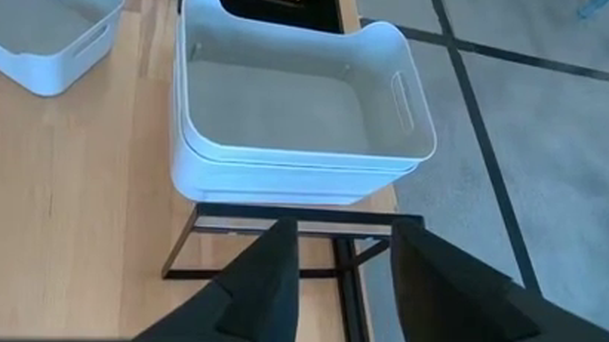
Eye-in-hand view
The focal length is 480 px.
Answer this for the image: the spot at (180, 289) closer to the camera than the spot at (252, 230)? No.
farther from camera: the spot at (405, 166) or the spot at (384, 243)? The spot at (384, 243).
How far away from the viewer does the spot at (196, 82) sit? (Unit: cm) 41.1 centimeters.
